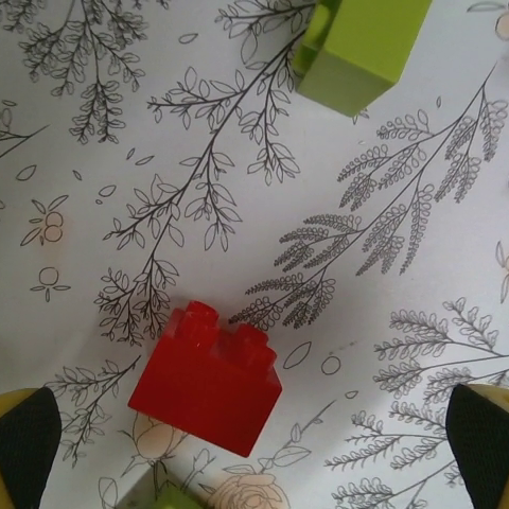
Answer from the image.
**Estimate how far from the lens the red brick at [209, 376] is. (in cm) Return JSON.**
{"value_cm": 10}

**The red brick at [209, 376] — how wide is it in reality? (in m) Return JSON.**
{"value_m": 0.03}

